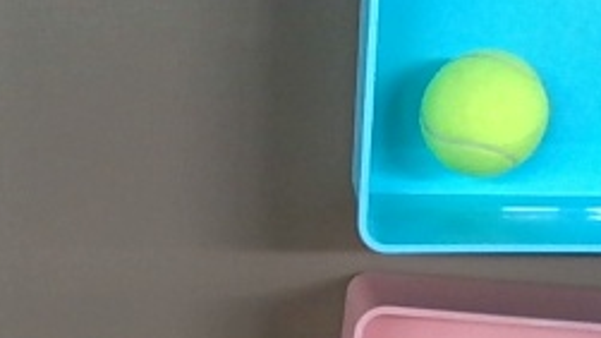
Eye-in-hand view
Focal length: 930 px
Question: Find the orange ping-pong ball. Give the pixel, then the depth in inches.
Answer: No orange ping-pong ball in view, so I can't say.

